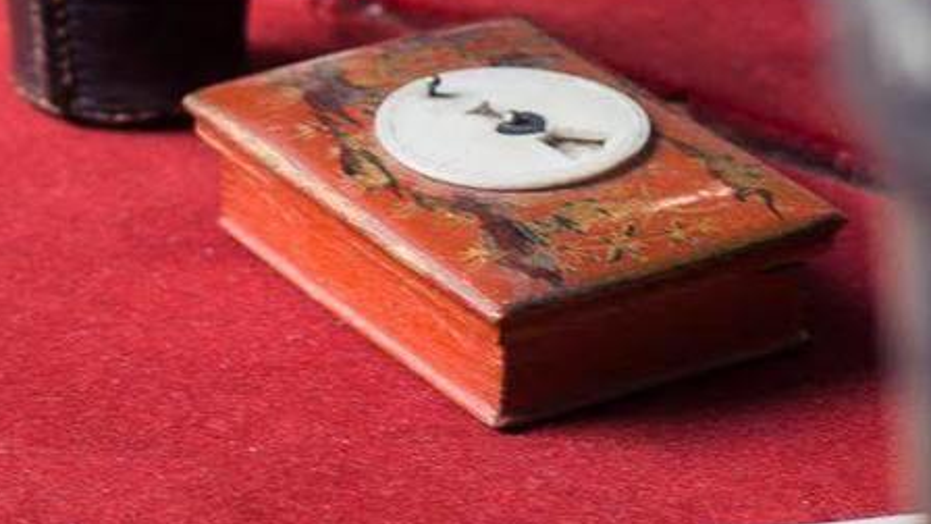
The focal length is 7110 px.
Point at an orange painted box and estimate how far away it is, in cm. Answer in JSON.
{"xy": [512, 223], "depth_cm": 91.8}
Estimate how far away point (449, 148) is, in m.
0.941
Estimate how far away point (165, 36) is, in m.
0.982
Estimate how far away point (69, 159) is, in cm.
97.7
